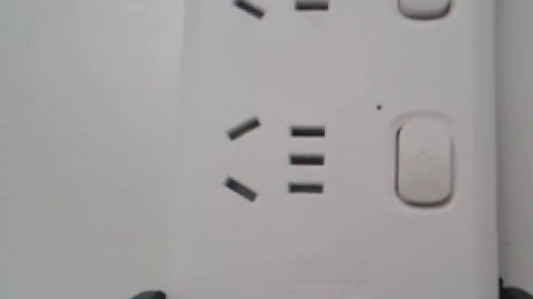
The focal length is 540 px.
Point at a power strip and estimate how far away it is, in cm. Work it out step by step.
Pixel: (329, 218)
Edge pixels: (182, 184), (496, 184)
Apparent span = 496 - 182 = 314 px
Physical span: about 6.7 cm
Distance = focal length * physical span / apparent span = 540 * 6.7 / 314 = 11.5 cm
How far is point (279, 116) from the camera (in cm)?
11.7
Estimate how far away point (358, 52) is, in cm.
11.8
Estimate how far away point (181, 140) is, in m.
0.119
